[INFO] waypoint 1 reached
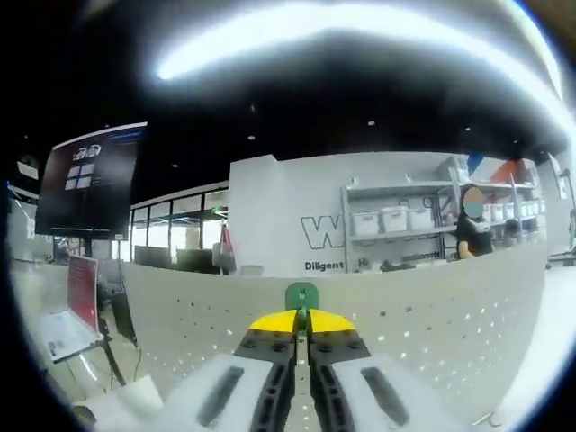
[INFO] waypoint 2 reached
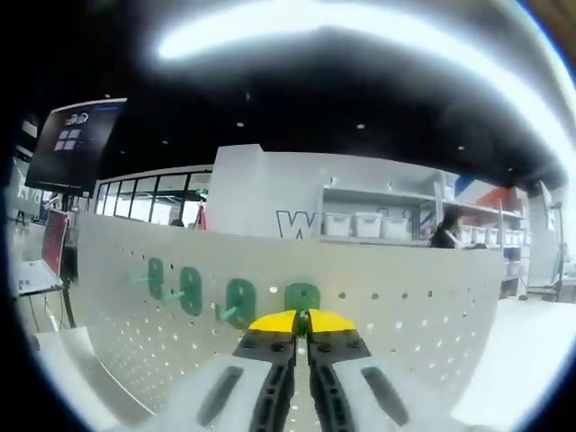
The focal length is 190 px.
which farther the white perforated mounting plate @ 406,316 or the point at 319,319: the white perforated mounting plate @ 406,316
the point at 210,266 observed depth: 0.5 feet
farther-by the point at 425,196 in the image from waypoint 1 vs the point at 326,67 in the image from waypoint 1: 3.1 feet
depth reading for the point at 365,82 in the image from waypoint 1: 5.2 feet
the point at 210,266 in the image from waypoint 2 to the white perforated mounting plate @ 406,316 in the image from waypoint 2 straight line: 0.5 feet
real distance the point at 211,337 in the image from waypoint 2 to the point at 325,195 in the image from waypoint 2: 7.3 feet
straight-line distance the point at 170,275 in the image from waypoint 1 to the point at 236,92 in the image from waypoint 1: 7.2 feet
